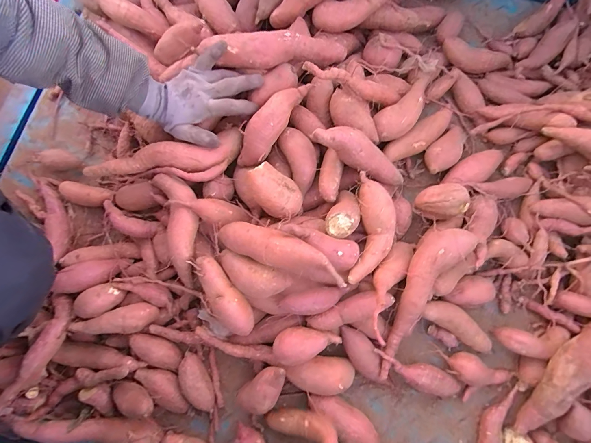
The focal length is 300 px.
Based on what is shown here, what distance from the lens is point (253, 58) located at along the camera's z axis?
1.380ft

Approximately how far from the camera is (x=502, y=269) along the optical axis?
46.0 centimetres

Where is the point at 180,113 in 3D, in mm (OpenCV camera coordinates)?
(-163, -154, 422)

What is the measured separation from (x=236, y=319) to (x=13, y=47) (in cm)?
37.9

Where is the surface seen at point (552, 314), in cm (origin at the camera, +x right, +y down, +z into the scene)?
(38.2, 13.8, 44.2)

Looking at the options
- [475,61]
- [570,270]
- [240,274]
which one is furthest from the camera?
[475,61]

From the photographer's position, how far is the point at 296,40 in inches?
16.89

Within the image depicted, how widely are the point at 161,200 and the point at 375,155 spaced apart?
1.062 ft

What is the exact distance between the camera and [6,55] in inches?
12.03

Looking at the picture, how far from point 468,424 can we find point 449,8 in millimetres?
724

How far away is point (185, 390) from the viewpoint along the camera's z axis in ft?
1.383

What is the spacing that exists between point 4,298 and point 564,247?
25.48 inches

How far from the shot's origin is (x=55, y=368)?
1.448ft

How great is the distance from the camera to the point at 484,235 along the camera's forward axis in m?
0.424

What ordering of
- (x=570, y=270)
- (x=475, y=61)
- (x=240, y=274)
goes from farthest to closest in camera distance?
(x=475, y=61) → (x=570, y=270) → (x=240, y=274)

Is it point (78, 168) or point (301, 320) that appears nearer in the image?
point (301, 320)

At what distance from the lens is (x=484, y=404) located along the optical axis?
0.449 metres

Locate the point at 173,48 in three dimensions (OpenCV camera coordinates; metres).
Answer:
(-0.189, -0.268, 0.461)

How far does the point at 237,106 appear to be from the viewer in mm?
418

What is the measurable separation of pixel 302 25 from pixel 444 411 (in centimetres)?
63.9

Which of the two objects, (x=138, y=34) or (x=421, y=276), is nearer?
(x=421, y=276)

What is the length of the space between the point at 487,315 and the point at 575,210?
0.197 metres
